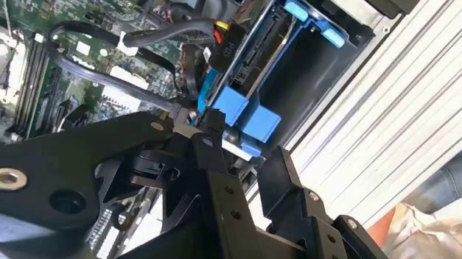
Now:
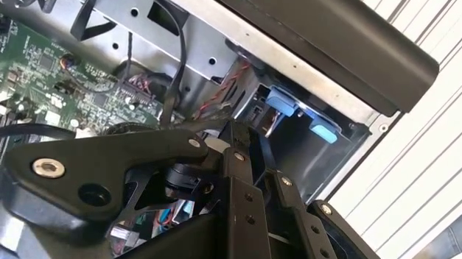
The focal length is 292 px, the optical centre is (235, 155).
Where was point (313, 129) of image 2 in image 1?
[324, 33]
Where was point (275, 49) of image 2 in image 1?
out of view
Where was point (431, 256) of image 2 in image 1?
[430, 201]
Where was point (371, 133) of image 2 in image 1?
[374, 35]
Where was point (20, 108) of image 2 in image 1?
[54, 38]
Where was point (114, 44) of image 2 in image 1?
out of view
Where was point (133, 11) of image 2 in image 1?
out of view
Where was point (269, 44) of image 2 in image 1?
out of view
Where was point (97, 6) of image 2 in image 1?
out of view
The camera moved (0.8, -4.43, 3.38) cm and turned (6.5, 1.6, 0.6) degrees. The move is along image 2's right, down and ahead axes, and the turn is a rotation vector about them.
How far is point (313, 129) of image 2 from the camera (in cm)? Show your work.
In image 1: (324, 33)
Lens distortion: small
With the camera's turn undone = (324, 33) rotated by (-6.5, -1.6, -0.6) degrees = (311, 70)
Parallax in y = 70 - 129 = -59 px
Pixels from centre = 70 - 155 = -85 px
Depth = (focal length × move down - pixels from centre × move ahead) / parallax = (292 × (-4.43) - (-85) × 3.38) / (-59) = (-1293.56 - (-287.3)) / (-59) = -1006.26 / (-59) = 17.1 cm
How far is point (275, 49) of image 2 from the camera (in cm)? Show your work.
In image 1: out of view, so can't triangulate
Depth by eye ≈ 14.1 cm
